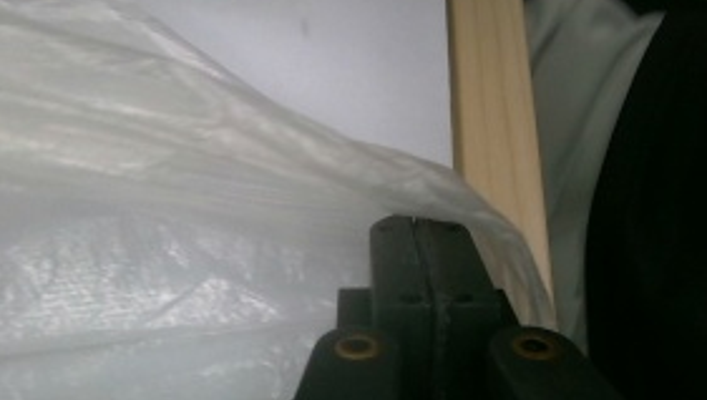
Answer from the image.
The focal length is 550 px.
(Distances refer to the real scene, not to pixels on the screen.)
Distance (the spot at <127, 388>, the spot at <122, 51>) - 89mm
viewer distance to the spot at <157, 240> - 127mm
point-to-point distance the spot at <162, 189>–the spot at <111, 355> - 40mm
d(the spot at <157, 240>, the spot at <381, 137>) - 61mm
